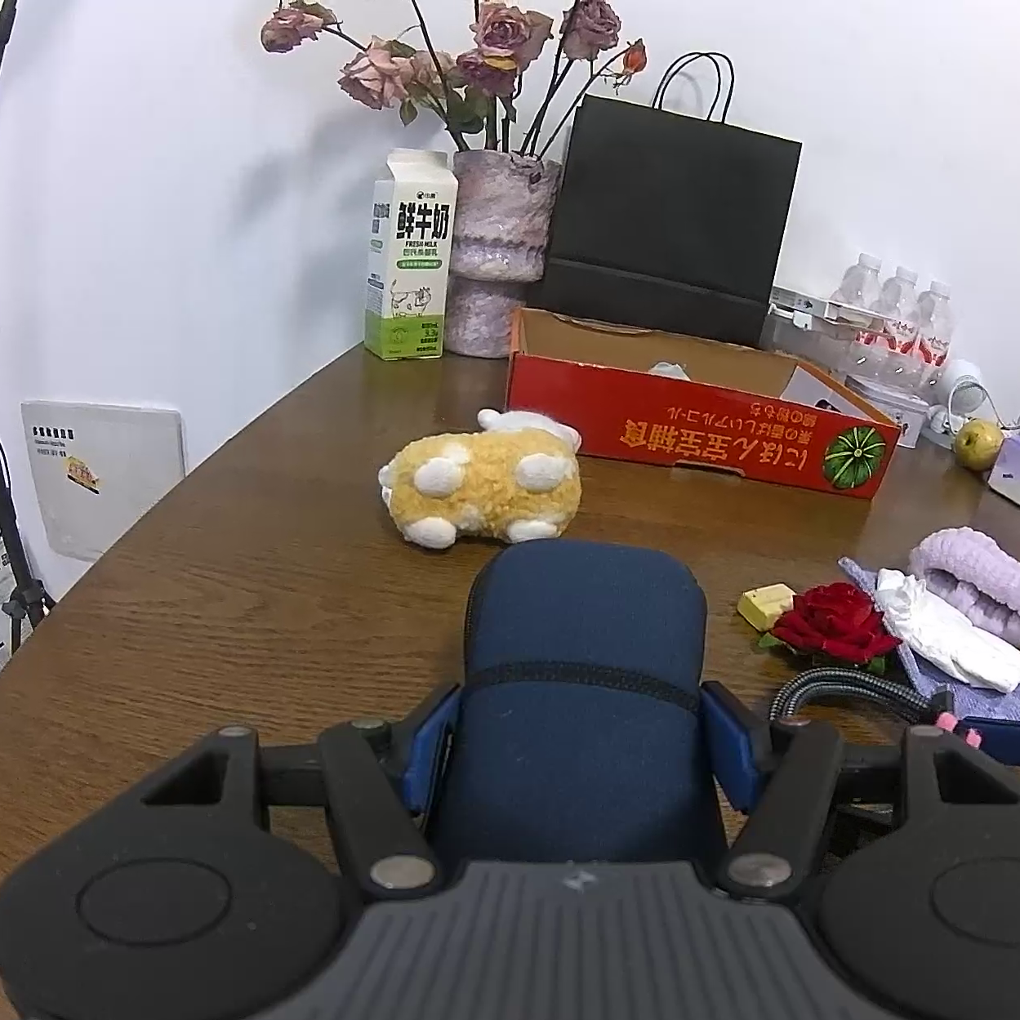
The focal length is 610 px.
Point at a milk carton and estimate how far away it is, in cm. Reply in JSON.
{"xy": [415, 201], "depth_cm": 53.8}
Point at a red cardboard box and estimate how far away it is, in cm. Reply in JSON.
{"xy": [755, 414], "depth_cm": 44.6}
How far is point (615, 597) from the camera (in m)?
0.160
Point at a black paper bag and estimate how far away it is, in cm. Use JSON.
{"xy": [669, 216], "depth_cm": 60.0}
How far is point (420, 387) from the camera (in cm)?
54.7
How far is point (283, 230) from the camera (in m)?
0.683
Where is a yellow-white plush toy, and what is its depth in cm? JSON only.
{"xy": [510, 481], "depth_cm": 30.1}
